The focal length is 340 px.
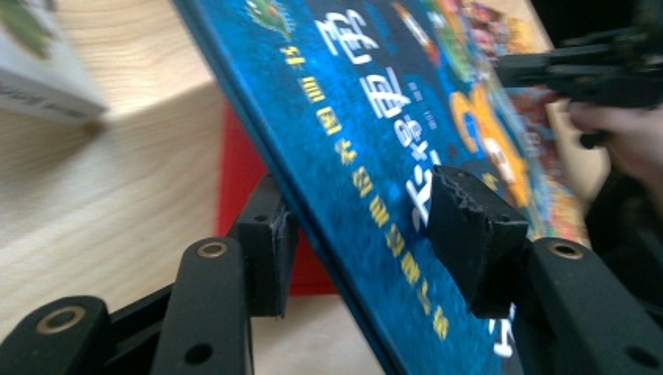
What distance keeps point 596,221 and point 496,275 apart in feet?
1.284

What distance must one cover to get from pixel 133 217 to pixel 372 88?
12.5 centimetres

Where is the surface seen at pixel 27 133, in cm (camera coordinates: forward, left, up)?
(14.6, 13.2, 2.4)

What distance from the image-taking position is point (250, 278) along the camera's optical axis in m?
0.078

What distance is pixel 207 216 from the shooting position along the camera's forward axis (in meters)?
0.178

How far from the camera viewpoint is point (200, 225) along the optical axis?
175mm

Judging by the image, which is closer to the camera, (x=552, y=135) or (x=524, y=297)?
(x=524, y=297)

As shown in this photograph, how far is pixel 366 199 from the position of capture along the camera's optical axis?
114mm

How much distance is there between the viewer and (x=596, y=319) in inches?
2.07

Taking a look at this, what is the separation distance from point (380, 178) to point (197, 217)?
0.358 feet

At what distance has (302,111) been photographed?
0.352 ft

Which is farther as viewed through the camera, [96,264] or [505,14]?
[505,14]

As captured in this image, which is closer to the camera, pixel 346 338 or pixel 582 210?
pixel 346 338

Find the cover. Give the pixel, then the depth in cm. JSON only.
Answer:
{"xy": [376, 157], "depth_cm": 11.1}

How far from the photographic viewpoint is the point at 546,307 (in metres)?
0.061

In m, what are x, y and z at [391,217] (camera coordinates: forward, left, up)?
(0.119, -0.021, -0.011)

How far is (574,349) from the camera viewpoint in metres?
0.051
